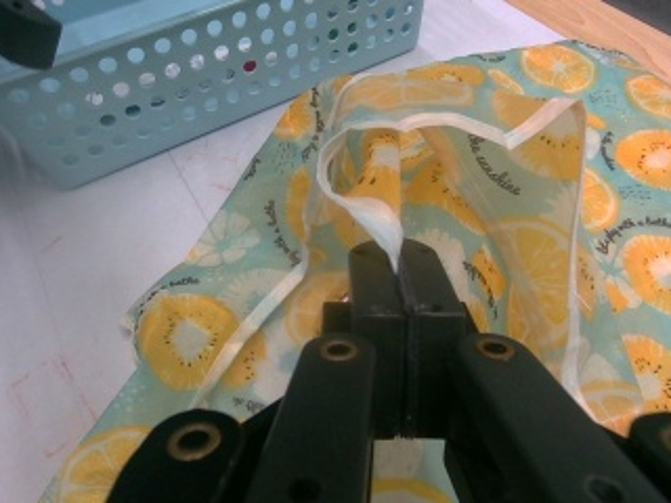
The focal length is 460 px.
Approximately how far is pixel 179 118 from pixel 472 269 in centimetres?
20.4

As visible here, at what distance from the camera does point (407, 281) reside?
9.0 centimetres

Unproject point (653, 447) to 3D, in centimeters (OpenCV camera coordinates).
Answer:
(3.9, 2.4, 5.5)

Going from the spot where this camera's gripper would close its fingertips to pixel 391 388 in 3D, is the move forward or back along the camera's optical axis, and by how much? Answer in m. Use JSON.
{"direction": "back", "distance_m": 0.031}

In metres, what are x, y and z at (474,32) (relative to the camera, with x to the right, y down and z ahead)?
(0.109, -0.171, 0.350)

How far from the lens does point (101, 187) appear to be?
0.936 feet

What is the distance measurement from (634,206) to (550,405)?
0.739ft

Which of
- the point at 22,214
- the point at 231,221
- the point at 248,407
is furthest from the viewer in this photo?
the point at 22,214

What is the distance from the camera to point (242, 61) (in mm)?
274

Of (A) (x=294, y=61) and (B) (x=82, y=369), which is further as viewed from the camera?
(A) (x=294, y=61)

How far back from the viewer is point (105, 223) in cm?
27.0

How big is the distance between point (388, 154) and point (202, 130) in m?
0.20

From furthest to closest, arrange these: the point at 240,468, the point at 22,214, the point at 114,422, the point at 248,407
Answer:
the point at 22,214 → the point at 248,407 → the point at 114,422 → the point at 240,468

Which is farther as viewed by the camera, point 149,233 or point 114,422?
point 149,233

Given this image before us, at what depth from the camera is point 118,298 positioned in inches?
9.50

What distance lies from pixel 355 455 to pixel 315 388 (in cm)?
1.3

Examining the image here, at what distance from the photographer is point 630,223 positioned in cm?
23.4

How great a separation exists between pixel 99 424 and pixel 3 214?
0.17m

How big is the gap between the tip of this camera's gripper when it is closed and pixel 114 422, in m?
0.13

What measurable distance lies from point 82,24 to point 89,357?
0.997 feet

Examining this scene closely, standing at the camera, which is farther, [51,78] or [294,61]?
[294,61]

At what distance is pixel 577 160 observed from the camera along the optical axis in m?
0.15

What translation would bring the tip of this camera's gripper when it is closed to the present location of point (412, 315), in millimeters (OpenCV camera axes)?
(2, 5, -32)

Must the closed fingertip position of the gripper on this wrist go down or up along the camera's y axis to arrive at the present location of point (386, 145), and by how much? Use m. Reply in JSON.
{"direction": "up", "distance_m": 0.038}

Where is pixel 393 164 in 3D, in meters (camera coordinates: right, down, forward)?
(0.017, -0.025, 0.133)

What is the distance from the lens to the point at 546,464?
5.0cm

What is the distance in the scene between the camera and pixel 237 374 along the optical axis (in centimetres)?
21.1
